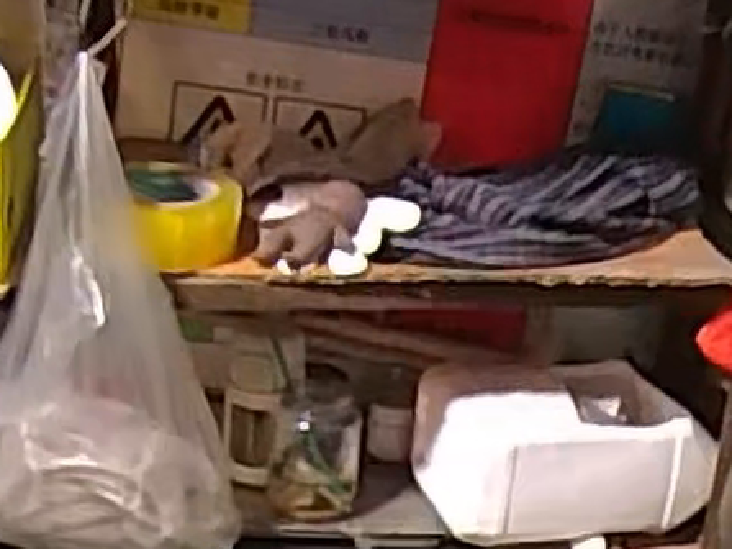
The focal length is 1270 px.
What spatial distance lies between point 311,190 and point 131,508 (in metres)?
0.322

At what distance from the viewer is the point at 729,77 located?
1.211 metres

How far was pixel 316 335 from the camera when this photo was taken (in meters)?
1.311

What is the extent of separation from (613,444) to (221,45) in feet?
1.710

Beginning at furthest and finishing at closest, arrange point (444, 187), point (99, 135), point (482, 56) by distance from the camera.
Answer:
point (482, 56)
point (444, 187)
point (99, 135)

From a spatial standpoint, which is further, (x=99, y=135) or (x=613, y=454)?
(x=613, y=454)

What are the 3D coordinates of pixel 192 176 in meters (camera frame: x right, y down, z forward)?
(-0.146, -0.084, 1.103)

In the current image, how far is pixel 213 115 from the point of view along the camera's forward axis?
47.18 inches

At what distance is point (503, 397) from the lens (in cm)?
115.2

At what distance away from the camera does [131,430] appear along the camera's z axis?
3.395ft

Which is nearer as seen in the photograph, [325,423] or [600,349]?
[325,423]

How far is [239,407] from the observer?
48.96 inches

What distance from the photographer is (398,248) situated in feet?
3.493

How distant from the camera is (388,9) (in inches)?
48.46

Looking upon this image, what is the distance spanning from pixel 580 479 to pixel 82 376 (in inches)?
17.45

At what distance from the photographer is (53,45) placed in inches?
36.73

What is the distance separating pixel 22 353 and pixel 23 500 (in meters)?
0.113

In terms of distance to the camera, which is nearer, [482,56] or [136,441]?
[136,441]

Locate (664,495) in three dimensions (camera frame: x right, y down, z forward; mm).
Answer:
(275, 205, 1161)

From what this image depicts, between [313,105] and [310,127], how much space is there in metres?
0.022

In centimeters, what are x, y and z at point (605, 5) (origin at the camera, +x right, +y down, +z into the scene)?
(24.5, -27.6, 128.0)

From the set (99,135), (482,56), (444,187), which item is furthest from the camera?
(482,56)

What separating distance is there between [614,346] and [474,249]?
13.23 inches
